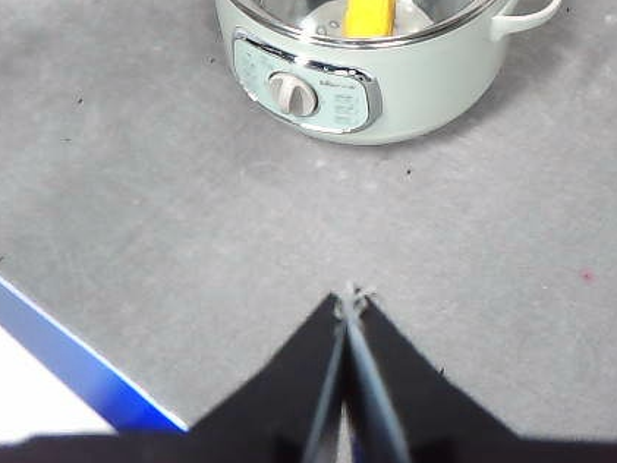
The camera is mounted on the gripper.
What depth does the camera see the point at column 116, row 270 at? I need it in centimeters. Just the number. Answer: 51.9
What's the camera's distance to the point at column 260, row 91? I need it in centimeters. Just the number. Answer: 49.6
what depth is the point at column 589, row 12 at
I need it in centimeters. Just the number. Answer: 59.6
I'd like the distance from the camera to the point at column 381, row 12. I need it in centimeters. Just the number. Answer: 52.4
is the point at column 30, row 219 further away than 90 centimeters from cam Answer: no
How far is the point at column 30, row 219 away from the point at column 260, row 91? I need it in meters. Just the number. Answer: 0.212
